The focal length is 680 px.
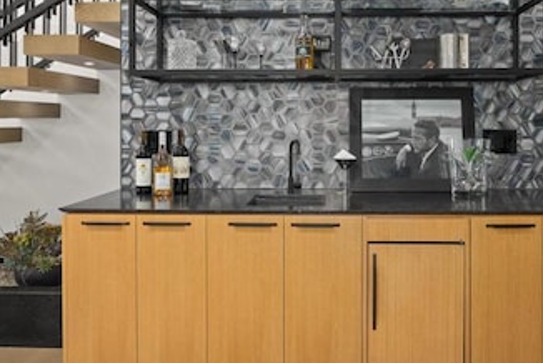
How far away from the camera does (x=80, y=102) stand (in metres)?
4.81

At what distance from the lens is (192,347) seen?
2807 mm

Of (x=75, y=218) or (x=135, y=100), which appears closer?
(x=75, y=218)

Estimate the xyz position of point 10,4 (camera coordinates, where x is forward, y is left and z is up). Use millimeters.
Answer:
(4604, 1740, 1193)

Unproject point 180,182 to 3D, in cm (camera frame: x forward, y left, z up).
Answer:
(331, 43, 0)

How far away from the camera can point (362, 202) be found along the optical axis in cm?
302

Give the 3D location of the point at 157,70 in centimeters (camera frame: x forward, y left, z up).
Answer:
(330, 55, 54)

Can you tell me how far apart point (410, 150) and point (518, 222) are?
3.02 feet

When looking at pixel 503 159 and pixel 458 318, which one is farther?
pixel 503 159

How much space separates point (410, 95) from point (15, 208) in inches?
118

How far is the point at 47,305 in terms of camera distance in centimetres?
391

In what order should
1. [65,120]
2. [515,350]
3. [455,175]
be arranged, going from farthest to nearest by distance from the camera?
[65,120]
[455,175]
[515,350]

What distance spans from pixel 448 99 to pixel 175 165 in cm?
143

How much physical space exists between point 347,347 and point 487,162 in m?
1.31

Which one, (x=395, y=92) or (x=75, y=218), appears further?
(x=395, y=92)

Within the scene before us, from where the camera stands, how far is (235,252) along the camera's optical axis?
9.09 feet

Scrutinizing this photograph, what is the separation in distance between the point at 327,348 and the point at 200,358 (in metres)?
0.51

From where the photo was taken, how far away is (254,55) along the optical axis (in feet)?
11.6

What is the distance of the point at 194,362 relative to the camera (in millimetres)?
2812

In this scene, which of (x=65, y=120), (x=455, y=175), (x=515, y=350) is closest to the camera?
(x=515, y=350)

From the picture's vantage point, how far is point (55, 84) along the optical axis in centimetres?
430

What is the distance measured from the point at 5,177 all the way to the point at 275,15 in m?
2.52

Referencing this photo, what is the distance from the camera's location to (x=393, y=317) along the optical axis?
2714 mm
